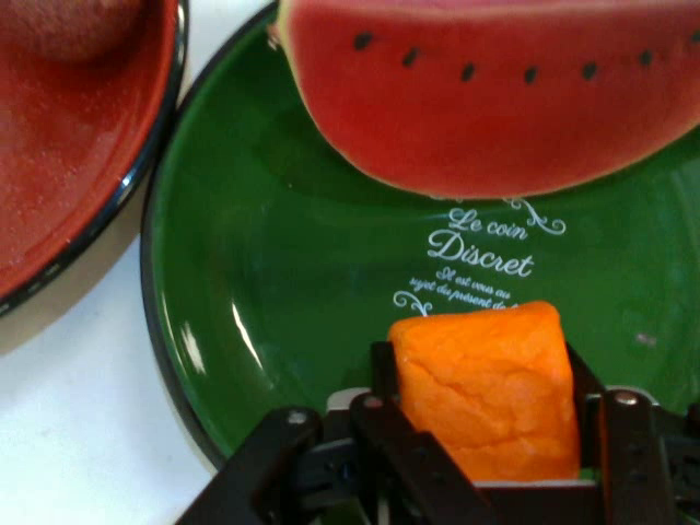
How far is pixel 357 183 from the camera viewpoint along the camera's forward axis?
248 mm

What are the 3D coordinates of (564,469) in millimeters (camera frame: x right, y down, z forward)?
(48, 47, 149)

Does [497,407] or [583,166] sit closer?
[497,407]

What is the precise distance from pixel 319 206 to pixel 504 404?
0.117m

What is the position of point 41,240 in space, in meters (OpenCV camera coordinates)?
(-0.111, -0.008, 0.240)

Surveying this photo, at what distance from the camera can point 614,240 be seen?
0.243 meters

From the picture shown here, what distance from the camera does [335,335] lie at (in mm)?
234

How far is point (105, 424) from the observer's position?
0.759 feet

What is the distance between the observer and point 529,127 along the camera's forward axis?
0.215 m

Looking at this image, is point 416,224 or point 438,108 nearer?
point 438,108

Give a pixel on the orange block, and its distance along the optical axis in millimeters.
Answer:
(487, 392), 155 millimeters

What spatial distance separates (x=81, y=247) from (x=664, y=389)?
0.651ft

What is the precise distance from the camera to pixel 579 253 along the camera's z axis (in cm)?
24.2

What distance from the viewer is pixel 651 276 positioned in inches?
9.45

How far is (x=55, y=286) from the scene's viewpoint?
0.799 ft

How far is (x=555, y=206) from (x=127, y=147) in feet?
0.502

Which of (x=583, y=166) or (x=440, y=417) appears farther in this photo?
(x=583, y=166)

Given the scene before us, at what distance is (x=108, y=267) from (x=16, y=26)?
89 millimetres
